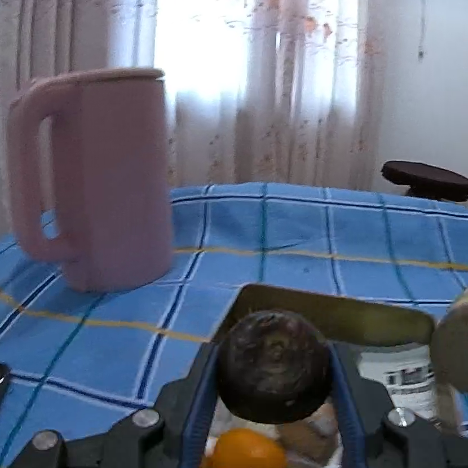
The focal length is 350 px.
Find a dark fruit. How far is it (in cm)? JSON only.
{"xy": [274, 366], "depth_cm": 10.4}
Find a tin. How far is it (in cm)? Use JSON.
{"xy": [335, 314], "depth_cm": 25.7}
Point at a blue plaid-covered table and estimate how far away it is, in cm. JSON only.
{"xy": [340, 241], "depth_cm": 41.1}
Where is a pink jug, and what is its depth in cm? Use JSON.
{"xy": [92, 179], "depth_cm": 27.0}
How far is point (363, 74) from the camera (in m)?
2.00
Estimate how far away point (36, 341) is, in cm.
23.2
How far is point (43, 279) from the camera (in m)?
0.31
